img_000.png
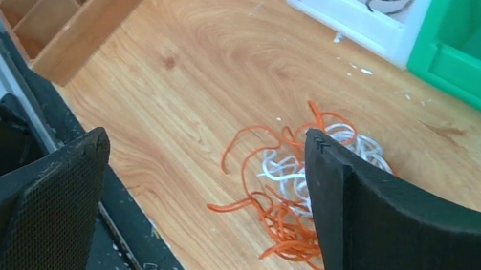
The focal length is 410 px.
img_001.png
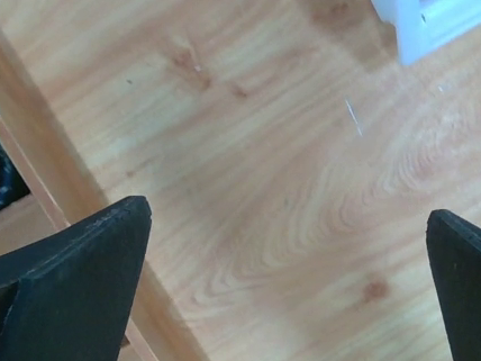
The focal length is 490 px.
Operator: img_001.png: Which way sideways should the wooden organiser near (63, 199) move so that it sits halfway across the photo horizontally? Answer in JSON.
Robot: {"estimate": "right"}
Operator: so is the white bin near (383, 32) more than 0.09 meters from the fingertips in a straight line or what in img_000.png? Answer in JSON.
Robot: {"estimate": true}
